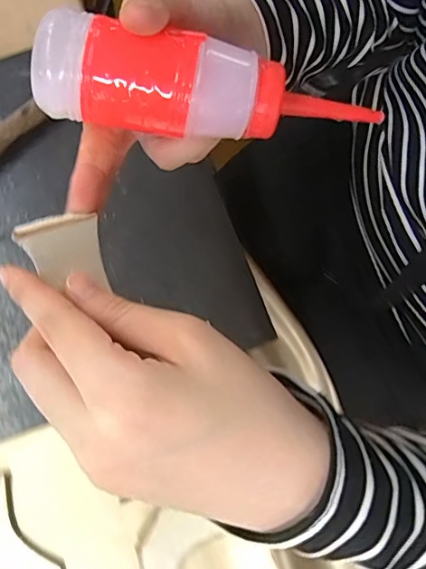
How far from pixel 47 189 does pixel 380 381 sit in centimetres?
37.9

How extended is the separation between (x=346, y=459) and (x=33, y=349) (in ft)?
0.418

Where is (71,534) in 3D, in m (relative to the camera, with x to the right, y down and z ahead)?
(-0.106, 0.181, 0.406)

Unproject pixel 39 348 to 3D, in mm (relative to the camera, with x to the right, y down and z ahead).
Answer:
(-69, 24, 203)

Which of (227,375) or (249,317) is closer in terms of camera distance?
(227,375)

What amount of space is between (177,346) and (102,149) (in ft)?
0.331

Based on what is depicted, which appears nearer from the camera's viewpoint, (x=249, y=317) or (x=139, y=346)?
(x=139, y=346)

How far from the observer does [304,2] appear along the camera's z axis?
322 millimetres

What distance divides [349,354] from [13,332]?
0.338 meters

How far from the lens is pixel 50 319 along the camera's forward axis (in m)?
0.195

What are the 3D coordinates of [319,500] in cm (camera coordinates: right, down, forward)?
(3.8, 7.7, 20.4)

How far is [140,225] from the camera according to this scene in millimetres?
390

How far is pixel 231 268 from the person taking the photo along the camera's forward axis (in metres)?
0.399

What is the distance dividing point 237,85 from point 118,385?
13.1 cm

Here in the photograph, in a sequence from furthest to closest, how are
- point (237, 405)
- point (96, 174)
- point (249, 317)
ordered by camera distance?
point (249, 317) > point (96, 174) > point (237, 405)

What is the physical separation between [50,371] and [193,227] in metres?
0.220

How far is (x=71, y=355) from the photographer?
186 millimetres

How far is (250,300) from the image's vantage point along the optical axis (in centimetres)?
39.9

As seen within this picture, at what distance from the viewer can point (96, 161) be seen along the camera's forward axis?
22.9cm

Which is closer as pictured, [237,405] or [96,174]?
[237,405]

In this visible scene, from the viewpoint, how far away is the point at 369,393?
550 millimetres

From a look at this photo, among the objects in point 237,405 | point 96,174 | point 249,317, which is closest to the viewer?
point 237,405

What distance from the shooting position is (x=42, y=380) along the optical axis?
0.640 feet
